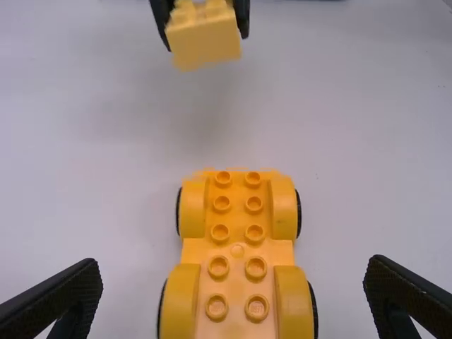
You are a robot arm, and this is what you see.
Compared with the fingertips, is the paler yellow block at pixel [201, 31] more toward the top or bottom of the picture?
The paler yellow block at pixel [201, 31] is nearer the top of the picture than the fingertips.
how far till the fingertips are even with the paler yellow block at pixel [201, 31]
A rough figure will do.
Roughly 0.06 m ahead of the tips.
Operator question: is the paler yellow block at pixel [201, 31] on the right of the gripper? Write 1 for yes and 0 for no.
0
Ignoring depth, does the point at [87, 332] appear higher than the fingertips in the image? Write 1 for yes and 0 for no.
0.
